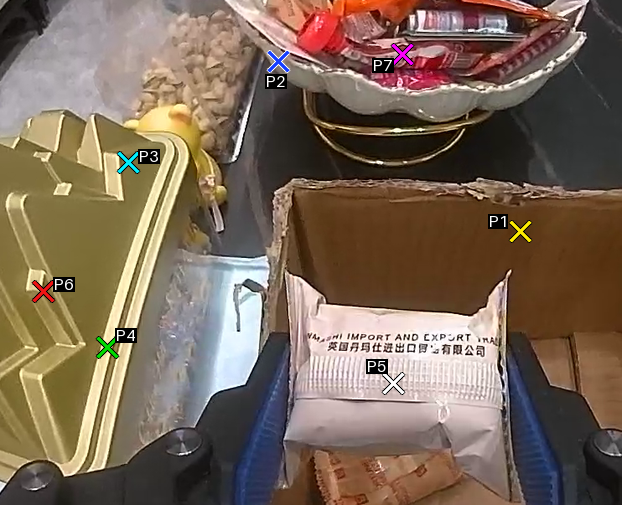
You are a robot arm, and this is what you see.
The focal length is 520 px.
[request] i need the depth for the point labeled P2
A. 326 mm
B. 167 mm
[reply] A. 326 mm
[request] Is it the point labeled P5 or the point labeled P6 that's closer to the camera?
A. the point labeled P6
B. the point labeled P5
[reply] B. the point labeled P5
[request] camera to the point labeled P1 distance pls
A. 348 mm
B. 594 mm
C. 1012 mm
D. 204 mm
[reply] D. 204 mm
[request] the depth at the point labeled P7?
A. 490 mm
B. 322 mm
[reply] B. 322 mm
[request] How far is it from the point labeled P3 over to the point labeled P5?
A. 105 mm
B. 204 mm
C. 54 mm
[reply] B. 204 mm
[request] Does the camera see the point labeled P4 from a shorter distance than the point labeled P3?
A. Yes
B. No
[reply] A. Yes
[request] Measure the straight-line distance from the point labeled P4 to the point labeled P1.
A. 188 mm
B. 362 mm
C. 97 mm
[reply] A. 188 mm
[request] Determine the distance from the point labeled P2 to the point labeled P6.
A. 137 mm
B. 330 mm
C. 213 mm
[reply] C. 213 mm
